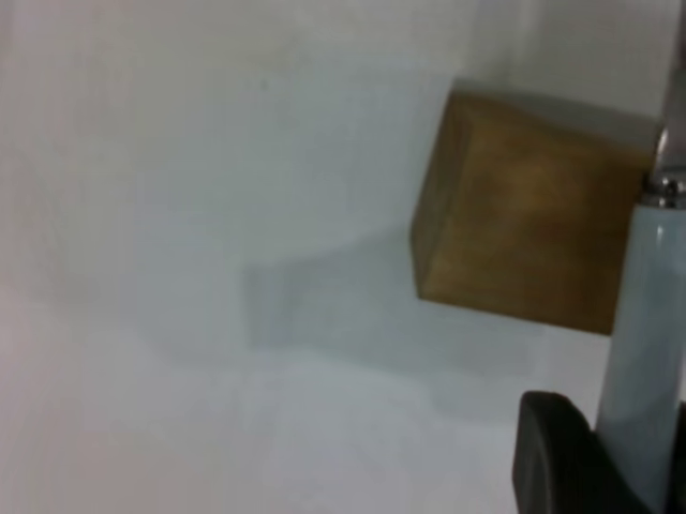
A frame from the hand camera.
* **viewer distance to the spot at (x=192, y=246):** 6.0 in.
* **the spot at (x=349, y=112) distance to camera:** 5.5 in.
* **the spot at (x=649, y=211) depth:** 4.1 in.
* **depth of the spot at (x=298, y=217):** 5.9 in.
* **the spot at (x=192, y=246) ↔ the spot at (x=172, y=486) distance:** 3.0 in.
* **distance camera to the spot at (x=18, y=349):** 6.6 in.
